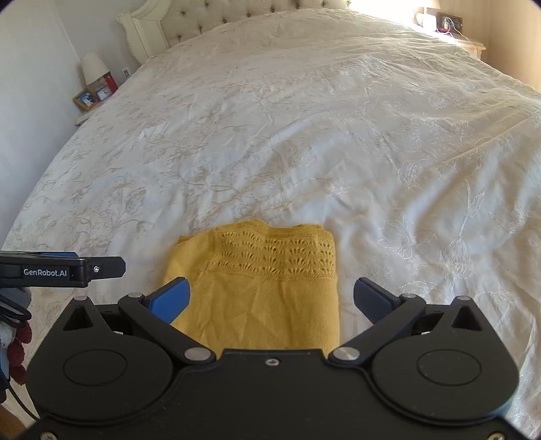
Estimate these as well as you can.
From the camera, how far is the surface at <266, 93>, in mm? 570 mm
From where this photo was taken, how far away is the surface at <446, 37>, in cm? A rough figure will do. 86 cm
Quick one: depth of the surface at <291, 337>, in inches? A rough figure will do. 8 in
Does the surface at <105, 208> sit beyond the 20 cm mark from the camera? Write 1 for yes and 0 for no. 1
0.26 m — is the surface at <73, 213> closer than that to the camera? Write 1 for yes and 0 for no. 0
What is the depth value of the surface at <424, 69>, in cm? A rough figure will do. 54 cm
